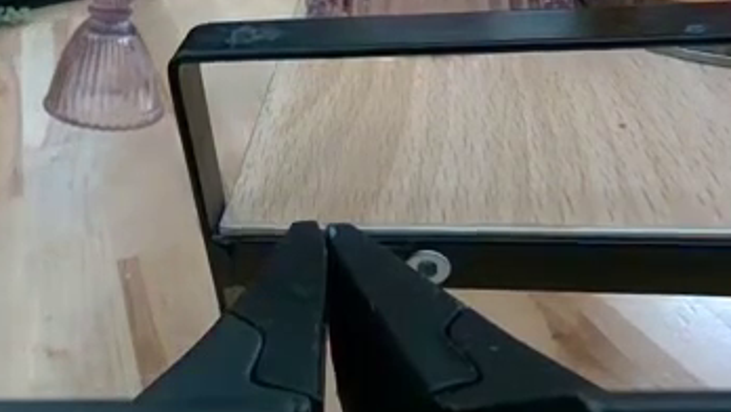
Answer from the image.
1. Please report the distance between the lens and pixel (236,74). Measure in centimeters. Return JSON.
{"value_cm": 11.2}
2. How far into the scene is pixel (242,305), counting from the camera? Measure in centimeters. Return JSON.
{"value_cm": 7.6}
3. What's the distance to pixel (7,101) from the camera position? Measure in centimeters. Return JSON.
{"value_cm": 46.7}
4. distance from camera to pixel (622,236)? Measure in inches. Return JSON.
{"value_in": 4.5}
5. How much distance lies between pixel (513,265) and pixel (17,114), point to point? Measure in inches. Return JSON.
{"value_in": 17.2}
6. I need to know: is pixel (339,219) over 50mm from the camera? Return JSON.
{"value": true}
